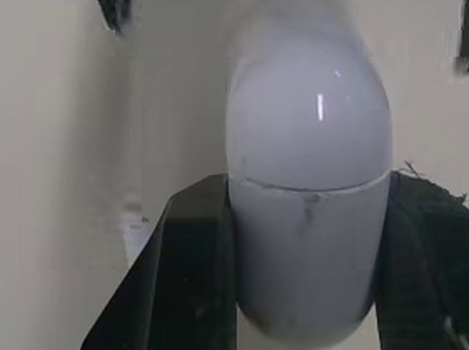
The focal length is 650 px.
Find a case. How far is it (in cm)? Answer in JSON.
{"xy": [306, 170], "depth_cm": 7.3}
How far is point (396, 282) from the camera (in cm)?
7.5
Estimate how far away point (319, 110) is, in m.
0.074
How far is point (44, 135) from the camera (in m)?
0.187
